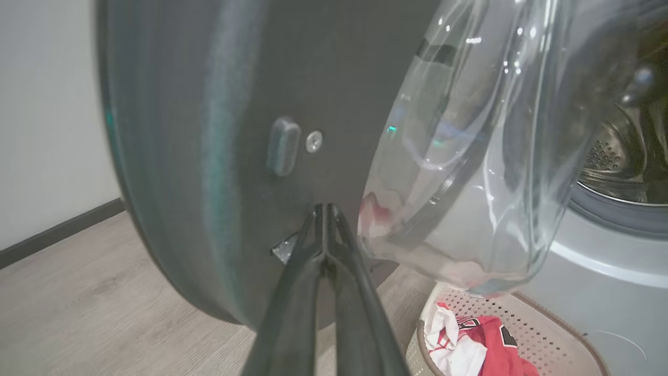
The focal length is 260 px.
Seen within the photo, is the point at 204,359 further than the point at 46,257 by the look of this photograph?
No

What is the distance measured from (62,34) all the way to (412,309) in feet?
3.262

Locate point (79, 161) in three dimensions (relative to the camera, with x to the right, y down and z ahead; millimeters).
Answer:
(-685, -52, 680)

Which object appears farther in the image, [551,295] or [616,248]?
[551,295]

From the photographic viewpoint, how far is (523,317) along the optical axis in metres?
0.485

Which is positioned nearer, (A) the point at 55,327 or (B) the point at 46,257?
(A) the point at 55,327

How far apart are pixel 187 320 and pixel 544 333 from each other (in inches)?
28.02

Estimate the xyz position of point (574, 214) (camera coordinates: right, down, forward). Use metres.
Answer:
(0.415, 0.059, 0.424)

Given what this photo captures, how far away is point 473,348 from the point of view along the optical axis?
0.459 m

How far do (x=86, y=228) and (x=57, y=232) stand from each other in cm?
9.2

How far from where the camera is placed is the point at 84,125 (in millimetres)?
647

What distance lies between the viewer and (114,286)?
581 millimetres

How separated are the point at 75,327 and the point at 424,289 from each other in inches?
30.21

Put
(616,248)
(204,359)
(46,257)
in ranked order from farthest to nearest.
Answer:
(46,257), (204,359), (616,248)

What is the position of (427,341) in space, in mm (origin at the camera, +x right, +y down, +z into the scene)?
(178, 298, 471)

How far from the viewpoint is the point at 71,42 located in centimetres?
54.6

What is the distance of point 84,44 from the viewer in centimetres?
56.0

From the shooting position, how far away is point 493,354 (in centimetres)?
44.3

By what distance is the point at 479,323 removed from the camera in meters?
0.493

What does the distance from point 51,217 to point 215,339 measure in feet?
2.013

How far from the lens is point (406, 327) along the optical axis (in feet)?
1.816

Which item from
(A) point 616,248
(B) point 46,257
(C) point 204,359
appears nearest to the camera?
(A) point 616,248

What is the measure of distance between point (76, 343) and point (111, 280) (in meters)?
0.145
